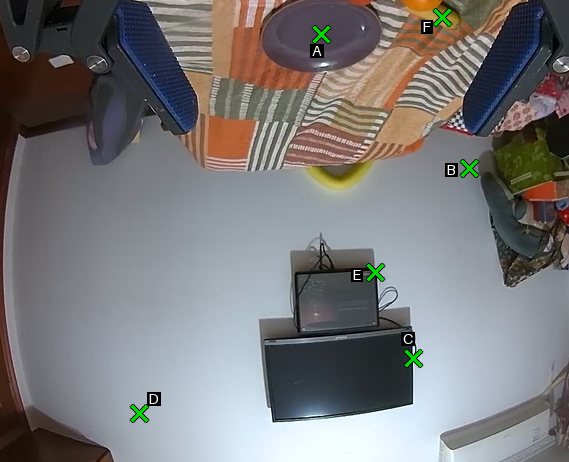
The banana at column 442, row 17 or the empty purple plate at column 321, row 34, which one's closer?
banana
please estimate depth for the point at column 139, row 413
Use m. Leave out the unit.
1.42
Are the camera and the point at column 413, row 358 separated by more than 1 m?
Yes.
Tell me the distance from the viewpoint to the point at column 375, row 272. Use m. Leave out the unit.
1.47
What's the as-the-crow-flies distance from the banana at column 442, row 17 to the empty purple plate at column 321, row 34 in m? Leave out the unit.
0.20
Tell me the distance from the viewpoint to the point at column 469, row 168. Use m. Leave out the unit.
1.62
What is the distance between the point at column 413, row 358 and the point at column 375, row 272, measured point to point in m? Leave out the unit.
0.54
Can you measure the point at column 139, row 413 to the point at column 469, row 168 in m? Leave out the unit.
2.37
